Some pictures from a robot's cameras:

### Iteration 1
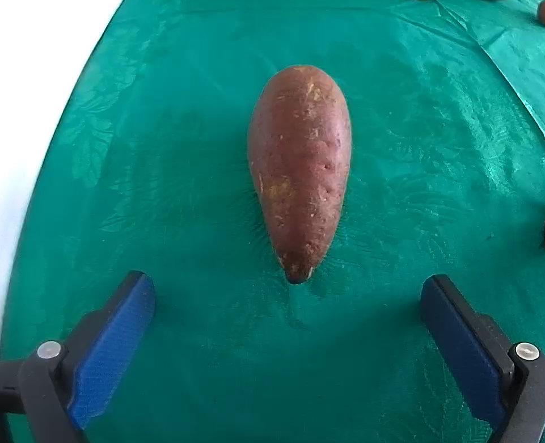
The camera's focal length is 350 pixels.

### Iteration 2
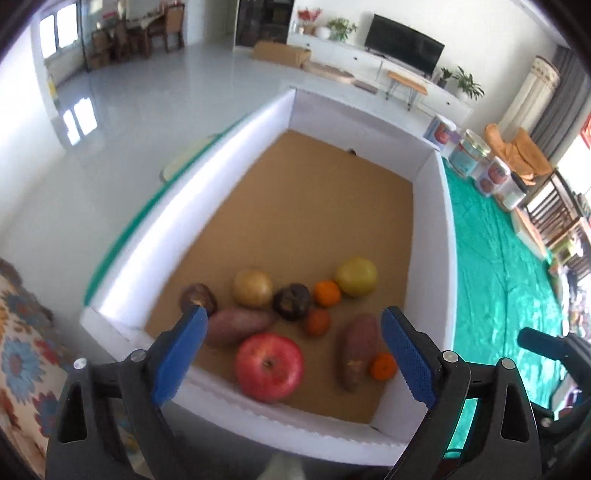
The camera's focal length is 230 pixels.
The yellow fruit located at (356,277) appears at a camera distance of 242 mm.
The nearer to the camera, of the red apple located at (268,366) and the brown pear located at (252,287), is the red apple.
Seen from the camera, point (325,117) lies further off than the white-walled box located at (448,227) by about 144 mm.
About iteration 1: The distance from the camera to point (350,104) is 168 mm.
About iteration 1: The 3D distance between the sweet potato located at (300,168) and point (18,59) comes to 153 mm.
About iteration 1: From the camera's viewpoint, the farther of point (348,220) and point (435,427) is point (348,220).
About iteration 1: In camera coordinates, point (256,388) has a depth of 102 mm.
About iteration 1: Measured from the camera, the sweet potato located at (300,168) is 108 mm away.
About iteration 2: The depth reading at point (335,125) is 389 mm.
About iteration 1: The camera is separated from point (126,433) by 93 mm.
